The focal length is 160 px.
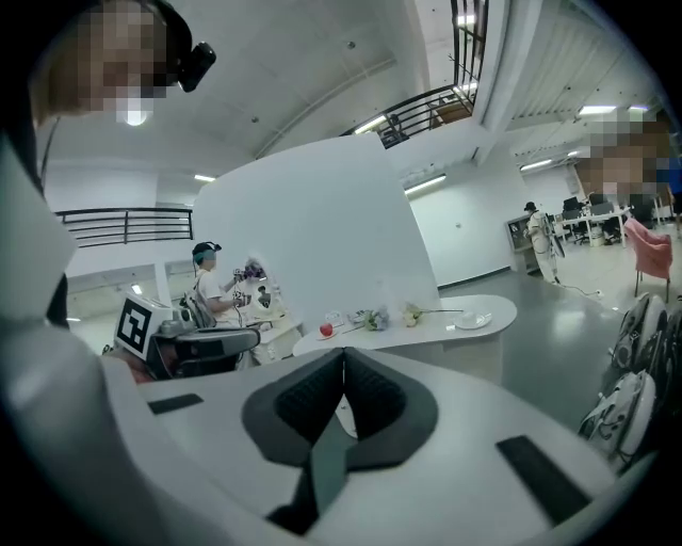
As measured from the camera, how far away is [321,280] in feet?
4.595

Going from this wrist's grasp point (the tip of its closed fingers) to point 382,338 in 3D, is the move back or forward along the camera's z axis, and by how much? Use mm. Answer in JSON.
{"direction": "forward", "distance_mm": 592}

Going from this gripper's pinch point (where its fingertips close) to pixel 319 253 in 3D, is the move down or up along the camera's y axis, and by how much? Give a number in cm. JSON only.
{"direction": "up", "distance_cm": 17.6}

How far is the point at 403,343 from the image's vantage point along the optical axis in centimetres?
58.4

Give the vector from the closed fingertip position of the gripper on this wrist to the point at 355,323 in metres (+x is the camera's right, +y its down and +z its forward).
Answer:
(0.083, 0.291, 0.838)

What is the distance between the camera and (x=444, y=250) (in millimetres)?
3286

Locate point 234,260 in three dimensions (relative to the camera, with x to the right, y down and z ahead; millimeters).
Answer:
(-1551, -95, 2047)

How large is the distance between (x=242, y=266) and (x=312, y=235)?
49.59 inches

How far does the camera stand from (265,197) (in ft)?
5.368

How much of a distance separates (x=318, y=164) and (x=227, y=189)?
178.7cm

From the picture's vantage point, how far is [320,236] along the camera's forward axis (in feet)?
4.448

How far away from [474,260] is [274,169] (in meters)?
4.081

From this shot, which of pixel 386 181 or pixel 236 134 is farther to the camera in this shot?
pixel 236 134

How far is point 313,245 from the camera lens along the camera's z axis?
1397mm

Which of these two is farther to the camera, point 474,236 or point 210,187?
point 474,236

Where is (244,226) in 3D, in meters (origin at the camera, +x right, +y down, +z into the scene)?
(-1.284, -0.533, 1.868)

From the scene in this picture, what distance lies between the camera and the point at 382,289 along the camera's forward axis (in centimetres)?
100.6

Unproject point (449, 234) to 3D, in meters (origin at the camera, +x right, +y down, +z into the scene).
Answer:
(2.407, -0.755, 3.208)

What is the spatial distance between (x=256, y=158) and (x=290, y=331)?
5.293 meters

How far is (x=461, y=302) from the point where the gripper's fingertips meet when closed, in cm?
91.5

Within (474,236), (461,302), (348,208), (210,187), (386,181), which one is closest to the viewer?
(461,302)

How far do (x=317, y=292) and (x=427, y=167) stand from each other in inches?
131.39

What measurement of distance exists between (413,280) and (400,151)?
258.3cm

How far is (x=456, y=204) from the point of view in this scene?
304.0cm

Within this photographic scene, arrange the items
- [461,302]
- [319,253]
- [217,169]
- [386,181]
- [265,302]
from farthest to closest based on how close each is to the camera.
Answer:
[217,169]
[265,302]
[319,253]
[386,181]
[461,302]

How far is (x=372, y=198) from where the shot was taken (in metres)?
1.120

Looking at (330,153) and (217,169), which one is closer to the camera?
(330,153)
